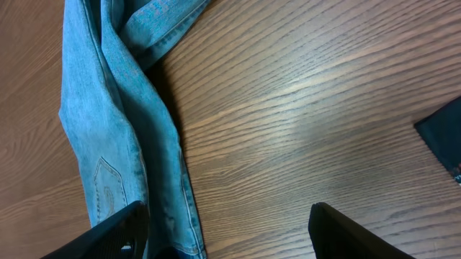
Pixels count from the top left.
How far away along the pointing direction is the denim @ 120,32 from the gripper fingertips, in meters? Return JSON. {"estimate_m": 0.219}
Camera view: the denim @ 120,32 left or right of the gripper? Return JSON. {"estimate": "left"}
